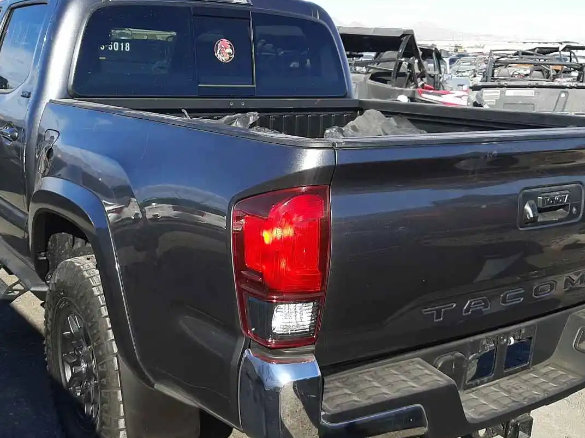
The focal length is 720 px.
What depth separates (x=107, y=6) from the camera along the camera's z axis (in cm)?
363

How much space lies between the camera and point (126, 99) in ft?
12.2

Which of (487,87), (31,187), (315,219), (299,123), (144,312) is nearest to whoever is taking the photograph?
(315,219)

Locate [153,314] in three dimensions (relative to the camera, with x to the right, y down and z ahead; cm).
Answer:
(-48, 33, 248)

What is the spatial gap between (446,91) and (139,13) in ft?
31.3

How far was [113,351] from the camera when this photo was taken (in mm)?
2768

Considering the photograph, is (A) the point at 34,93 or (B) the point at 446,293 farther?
(A) the point at 34,93

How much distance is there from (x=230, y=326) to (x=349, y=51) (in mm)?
12289

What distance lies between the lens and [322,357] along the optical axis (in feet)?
7.14

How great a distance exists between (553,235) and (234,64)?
2206mm

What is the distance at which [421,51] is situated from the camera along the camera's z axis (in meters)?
15.2

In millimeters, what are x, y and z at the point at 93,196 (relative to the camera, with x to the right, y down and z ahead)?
(-773, -85, 2804)

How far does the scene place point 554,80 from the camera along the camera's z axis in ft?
38.3

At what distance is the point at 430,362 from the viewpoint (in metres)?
2.46

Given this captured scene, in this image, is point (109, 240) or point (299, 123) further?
point (299, 123)

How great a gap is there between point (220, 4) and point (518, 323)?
8.02 feet

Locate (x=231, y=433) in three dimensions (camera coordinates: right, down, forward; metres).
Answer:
(-0.29, 1.02, 3.38)

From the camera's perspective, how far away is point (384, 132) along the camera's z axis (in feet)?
13.0

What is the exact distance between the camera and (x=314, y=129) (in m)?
4.40

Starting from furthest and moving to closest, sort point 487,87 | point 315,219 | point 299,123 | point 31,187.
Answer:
point 487,87 > point 299,123 > point 31,187 > point 315,219

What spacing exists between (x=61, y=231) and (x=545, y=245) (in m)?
2.17

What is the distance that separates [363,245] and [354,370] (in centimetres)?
45

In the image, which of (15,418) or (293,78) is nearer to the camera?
(15,418)
